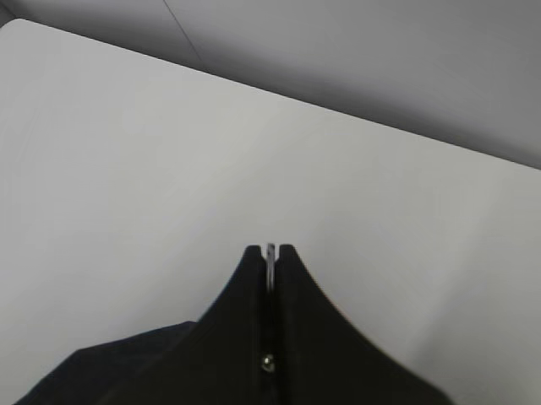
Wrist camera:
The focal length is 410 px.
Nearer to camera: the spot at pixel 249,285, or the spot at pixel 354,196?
the spot at pixel 249,285
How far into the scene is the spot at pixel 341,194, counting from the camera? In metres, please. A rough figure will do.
0.34 metres
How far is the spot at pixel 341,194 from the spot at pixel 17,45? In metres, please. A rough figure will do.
0.53 metres
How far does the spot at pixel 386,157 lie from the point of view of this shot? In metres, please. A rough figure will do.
0.34 metres
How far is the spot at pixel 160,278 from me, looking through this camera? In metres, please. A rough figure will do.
0.35 metres
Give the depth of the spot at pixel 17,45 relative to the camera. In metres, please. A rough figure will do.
0.59 metres
